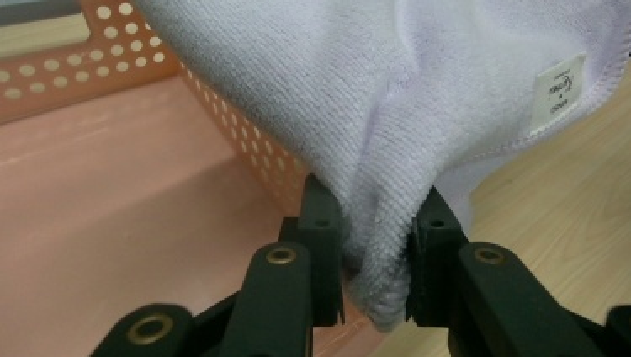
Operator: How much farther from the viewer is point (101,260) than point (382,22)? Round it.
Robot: 13 cm
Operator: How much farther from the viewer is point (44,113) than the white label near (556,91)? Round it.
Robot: 18 cm
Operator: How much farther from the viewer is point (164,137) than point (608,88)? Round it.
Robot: 17 cm
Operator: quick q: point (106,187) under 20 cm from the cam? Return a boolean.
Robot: False
